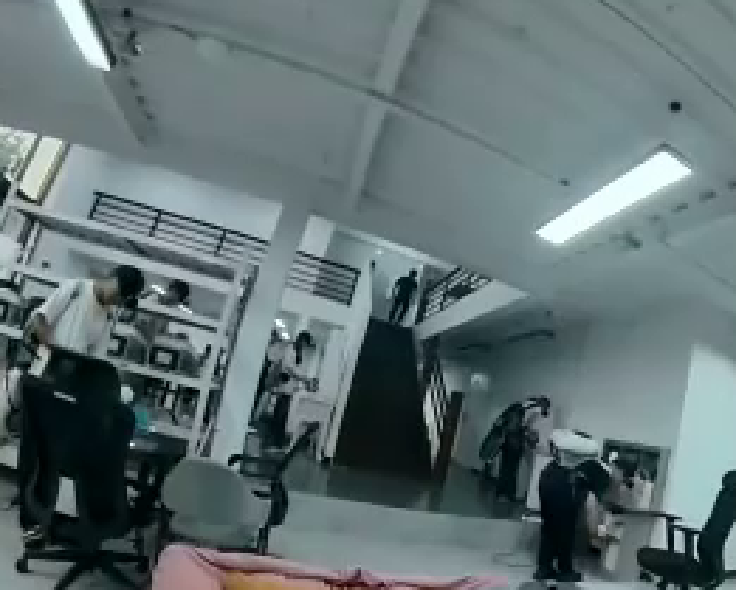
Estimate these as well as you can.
Prompt: How much further away from here is the point at (415,238) than the point at (452,139) in meters?
Response: 1.17 metres

Prompt: Give the depth of the point at (551,111) relative to the camera. Report lengths in meters.
Response: 2.11 metres

Prompt: With the point at (159,464) as zero, what's the depth of the point at (410,193) in meters?
Response: 1.54 metres

Prompt: Say the depth of the point at (438,117). Report lengths in meters.
Response: 2.55 metres

